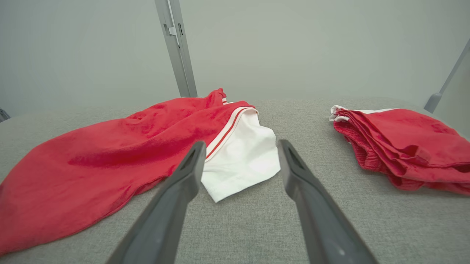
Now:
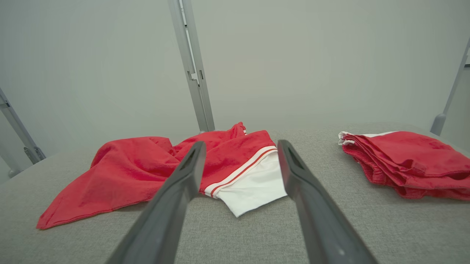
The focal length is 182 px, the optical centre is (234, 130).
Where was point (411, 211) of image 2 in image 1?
[404, 204]
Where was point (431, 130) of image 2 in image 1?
[425, 108]
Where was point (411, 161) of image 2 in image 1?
[415, 148]
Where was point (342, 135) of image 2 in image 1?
[335, 109]
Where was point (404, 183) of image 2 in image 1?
[402, 173]
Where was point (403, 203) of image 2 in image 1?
[396, 194]
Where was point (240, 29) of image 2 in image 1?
out of view
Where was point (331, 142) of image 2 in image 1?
[321, 117]
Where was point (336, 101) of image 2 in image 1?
[331, 71]
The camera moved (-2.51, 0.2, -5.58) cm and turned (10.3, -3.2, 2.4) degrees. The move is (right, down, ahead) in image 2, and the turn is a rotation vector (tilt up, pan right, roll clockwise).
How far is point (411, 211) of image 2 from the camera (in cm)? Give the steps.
In image 1: (404, 204)
Lens distortion: too large to triangulate
Estimated depth ≈ 21.6 cm
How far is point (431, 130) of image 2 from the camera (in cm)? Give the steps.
In image 1: (425, 108)
Lens distortion: too large to triangulate
Estimated depth ≈ 71.0 cm
